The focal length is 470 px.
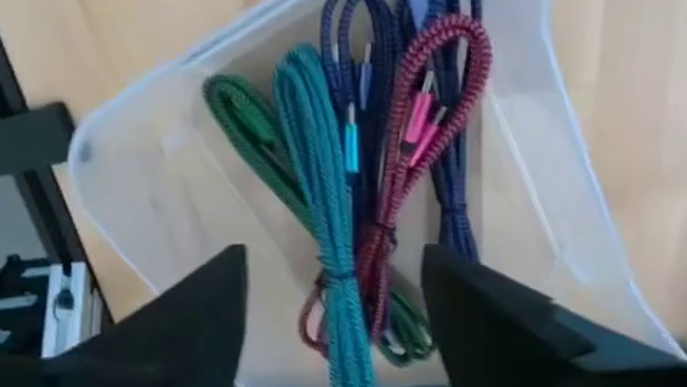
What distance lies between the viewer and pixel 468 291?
8.7 centimetres

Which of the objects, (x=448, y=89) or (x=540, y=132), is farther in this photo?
(x=540, y=132)

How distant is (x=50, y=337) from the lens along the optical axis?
0.215m

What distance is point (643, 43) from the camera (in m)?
0.193

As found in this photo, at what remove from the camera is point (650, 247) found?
0.771ft

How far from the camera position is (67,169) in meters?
0.202

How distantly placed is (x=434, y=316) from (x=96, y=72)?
16.6 cm

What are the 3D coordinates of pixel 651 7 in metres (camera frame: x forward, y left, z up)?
(0.187, -0.118, 0.071)

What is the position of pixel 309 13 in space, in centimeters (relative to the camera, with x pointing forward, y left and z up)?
(18.0, 1.3, 7.0)

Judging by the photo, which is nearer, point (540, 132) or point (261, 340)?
point (540, 132)

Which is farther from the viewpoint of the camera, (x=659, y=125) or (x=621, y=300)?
(x=621, y=300)

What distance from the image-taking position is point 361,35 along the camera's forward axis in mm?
181

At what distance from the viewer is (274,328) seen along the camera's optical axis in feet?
0.807

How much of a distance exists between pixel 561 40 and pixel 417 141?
0.260 feet

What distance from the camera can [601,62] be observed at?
0.195 m

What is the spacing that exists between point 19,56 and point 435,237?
200mm

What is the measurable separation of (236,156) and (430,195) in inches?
3.51
